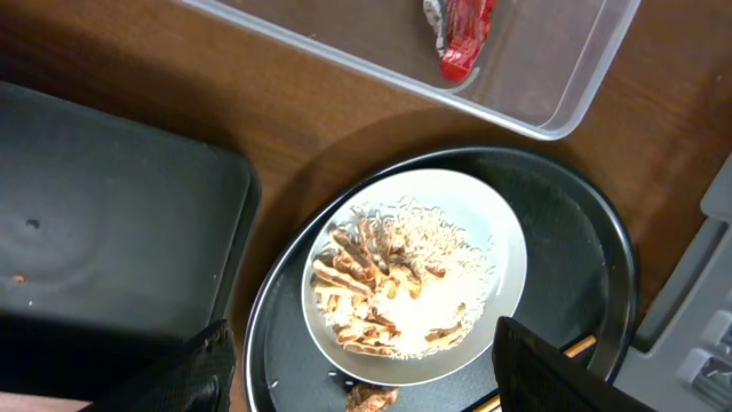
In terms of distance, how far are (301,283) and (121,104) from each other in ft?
0.569

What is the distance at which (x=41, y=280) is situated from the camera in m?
0.253

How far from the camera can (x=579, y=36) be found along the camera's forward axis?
29.5 centimetres

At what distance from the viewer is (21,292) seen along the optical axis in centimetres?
25.2

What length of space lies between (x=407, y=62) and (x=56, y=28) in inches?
8.73

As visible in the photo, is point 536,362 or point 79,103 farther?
point 79,103

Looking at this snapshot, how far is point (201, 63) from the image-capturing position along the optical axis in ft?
0.797

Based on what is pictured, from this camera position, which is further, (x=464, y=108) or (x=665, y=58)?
(x=665, y=58)

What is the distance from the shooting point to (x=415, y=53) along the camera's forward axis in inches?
10.53

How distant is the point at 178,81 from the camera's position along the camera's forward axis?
243 millimetres

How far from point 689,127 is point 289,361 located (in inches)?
16.36

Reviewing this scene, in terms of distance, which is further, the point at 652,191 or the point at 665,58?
the point at 652,191

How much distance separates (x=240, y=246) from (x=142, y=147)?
0.307ft

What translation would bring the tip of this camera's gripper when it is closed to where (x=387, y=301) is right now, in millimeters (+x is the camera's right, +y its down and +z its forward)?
(17, 39, 192)

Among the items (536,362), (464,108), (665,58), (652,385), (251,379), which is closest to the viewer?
(536,362)

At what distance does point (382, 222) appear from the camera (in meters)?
0.286

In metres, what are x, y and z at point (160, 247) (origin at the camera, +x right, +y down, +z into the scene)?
(-0.147, 0.029, 0.264)

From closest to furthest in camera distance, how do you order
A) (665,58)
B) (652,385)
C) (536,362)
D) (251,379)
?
(536,362), (251,379), (665,58), (652,385)

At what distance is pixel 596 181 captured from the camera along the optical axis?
0.333 metres

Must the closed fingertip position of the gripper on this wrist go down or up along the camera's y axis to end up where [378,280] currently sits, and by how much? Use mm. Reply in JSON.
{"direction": "down", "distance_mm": 22}

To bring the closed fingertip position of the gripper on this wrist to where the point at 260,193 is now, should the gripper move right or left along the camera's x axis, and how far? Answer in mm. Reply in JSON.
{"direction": "left", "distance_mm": 76}

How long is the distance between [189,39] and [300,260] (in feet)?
0.549

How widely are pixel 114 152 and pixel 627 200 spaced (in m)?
0.425

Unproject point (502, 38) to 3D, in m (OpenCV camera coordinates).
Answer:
(0.104, -0.128, 0.281)

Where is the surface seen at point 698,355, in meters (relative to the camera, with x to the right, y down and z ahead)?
(0.294, 0.132, 0.326)

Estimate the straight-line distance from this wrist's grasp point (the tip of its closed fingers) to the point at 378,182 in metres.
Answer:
0.185

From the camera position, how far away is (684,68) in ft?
1.062
